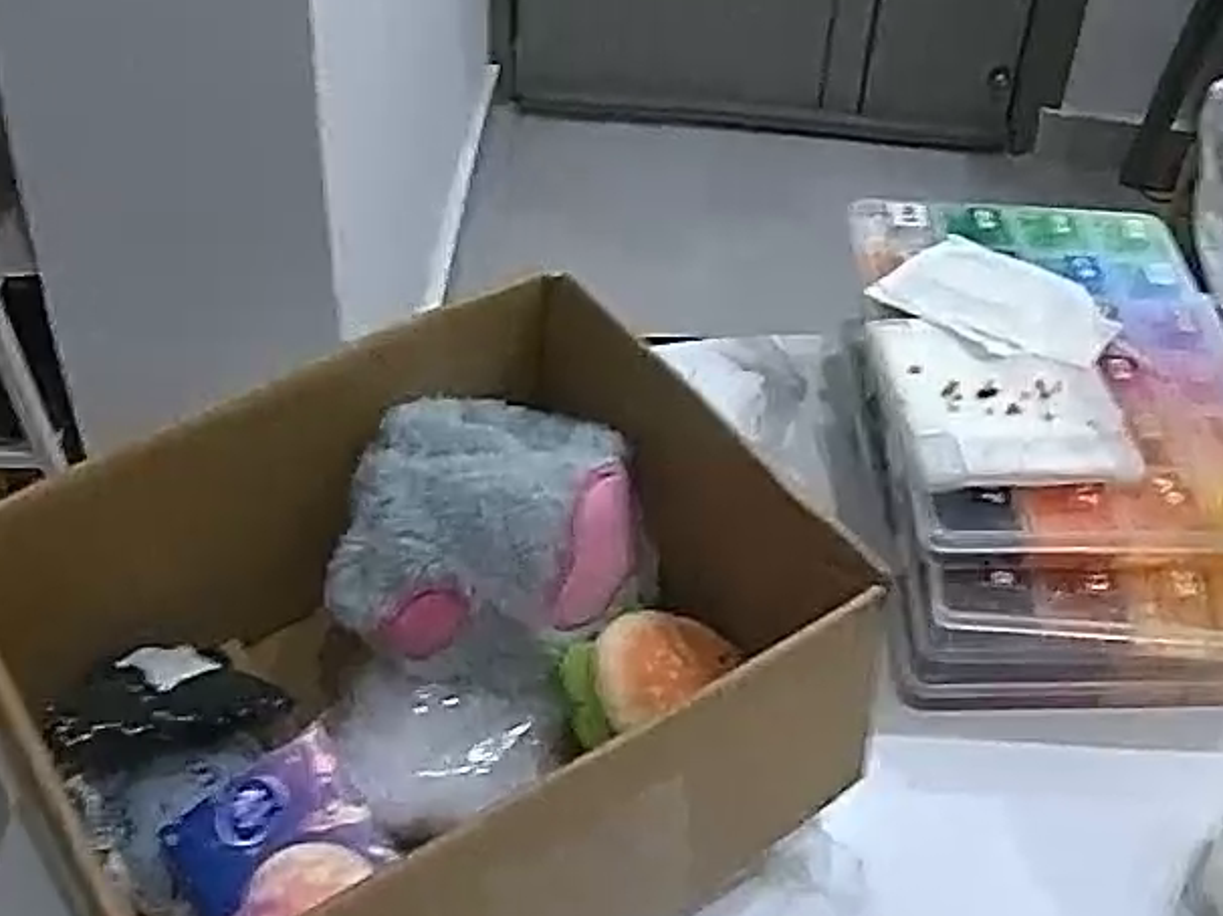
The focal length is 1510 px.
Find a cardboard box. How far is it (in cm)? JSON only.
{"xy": [198, 527], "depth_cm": 40.5}
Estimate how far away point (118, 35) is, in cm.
91.1
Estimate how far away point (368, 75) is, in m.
1.129
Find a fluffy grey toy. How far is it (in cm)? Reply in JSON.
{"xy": [491, 537], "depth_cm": 38.7}
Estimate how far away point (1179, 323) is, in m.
0.531
